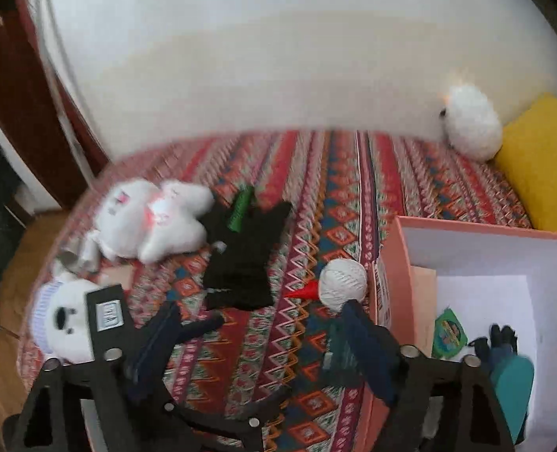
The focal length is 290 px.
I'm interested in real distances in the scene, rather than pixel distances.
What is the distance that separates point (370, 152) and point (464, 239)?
0.917 ft

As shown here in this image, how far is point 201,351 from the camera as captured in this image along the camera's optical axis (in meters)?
0.301

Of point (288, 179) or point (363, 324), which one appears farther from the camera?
point (288, 179)

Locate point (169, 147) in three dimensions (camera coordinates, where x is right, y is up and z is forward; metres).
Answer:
(-0.261, 0.196, 0.605)

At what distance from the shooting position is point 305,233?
385mm

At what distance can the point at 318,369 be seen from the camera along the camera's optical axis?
27.1 cm

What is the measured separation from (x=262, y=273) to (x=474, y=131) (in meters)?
0.525

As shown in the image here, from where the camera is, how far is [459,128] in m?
0.480

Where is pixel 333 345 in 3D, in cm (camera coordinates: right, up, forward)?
(6.4, -13.7, 28.6)

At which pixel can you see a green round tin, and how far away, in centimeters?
(451, 333), 25.6 centimeters

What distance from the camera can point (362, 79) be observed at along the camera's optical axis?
502 millimetres

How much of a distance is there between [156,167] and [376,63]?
1.741 ft

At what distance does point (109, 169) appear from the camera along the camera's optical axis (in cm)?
61.8

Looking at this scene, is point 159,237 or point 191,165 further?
point 191,165

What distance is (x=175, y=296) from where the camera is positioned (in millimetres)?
354

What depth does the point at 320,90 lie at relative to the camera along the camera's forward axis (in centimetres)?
54.7

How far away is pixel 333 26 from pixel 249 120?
0.316 meters

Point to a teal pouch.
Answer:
(510, 382)

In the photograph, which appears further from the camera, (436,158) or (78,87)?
(78,87)
